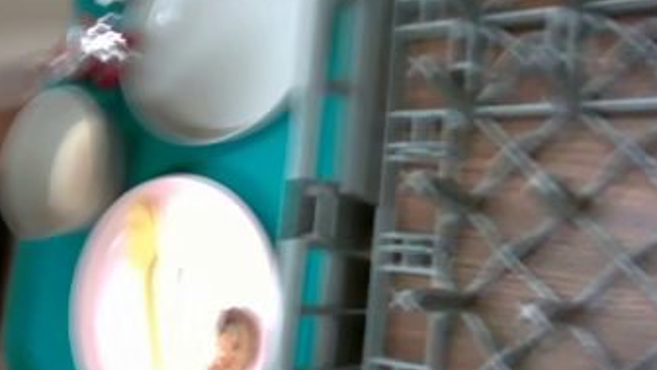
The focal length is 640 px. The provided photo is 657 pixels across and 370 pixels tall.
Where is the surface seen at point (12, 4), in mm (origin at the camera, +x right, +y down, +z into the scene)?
(-172, -98, 334)

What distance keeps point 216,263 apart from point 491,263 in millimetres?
190

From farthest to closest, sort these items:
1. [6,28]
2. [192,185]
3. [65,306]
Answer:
1. [65,306]
2. [192,185]
3. [6,28]

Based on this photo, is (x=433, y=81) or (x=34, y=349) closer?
(x=433, y=81)

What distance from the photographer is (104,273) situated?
47.7 centimetres

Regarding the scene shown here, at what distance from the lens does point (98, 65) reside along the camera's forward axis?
0.484 meters

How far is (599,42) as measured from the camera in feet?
1.115

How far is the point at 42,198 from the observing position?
0.523m

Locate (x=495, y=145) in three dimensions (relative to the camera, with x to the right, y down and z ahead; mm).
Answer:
(89, -21, 356)

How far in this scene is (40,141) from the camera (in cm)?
52.2

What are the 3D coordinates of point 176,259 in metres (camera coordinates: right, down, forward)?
(-0.111, 0.054, 0.455)

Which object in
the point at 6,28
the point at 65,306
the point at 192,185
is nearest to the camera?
the point at 6,28

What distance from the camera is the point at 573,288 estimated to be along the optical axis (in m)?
0.325

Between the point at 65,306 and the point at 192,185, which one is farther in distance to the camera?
the point at 65,306

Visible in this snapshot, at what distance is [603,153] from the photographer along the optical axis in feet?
1.086

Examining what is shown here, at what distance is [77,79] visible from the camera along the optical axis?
50.4cm

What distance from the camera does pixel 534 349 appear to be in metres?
0.327

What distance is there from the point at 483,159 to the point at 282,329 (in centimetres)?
14.7

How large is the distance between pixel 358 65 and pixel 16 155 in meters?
0.326

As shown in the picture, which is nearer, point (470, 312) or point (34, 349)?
point (470, 312)

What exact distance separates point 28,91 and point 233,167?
246mm

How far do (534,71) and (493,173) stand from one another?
57 mm

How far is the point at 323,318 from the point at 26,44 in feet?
0.742
